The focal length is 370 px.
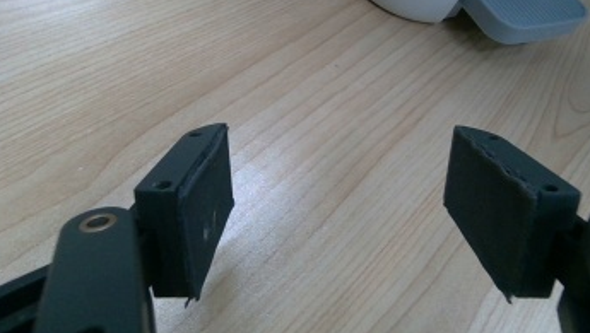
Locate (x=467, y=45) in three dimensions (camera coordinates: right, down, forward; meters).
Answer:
(0.101, -0.071, 0.209)

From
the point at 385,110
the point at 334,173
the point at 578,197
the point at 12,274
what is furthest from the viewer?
the point at 385,110

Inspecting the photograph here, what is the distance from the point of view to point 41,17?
0.169 metres

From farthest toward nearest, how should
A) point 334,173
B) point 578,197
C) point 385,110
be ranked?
point 385,110 → point 334,173 → point 578,197

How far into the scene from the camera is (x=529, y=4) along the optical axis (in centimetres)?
18.7

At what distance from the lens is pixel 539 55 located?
21.6 centimetres

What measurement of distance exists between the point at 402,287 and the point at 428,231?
27 mm

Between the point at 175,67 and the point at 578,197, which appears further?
the point at 175,67

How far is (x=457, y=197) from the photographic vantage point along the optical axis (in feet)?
0.338

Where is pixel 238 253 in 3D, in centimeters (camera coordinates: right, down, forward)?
(-2.0, 3.1, 13.5)

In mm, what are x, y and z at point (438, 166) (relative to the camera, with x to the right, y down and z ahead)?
(66, 0, 166)

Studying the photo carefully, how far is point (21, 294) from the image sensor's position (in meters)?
0.068

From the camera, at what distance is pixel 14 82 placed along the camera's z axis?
0.152 metres

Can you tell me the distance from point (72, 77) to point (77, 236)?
0.113 m

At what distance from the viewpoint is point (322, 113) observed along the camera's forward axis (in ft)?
0.556

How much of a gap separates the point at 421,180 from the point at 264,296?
83 mm

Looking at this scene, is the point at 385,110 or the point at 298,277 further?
the point at 385,110

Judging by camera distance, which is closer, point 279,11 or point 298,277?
point 298,277

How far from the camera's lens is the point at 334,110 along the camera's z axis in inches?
6.75

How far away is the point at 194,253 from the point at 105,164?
8.1 cm

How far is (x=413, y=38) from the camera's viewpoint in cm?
20.3

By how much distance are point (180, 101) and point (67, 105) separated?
4.3 centimetres
